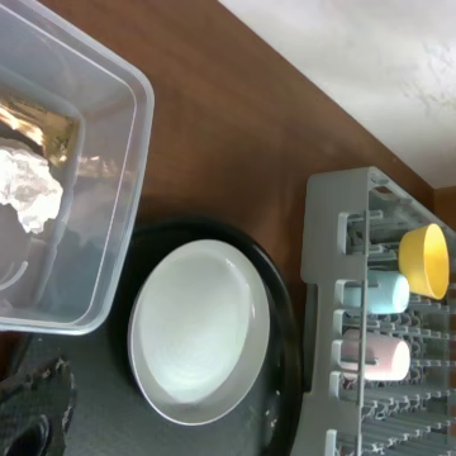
Tell me the distance from the camera to the gold foil wrapper. In mm, please.
310 millimeters

Tell me the distance from the camera to the plate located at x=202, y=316. In mm, please.
448 millimeters

how much left or right till im lined up with the gold foil wrapper
In mm, please.
left 175 millimeters

Would a move to the left bring the gripper in line with the plate?
yes

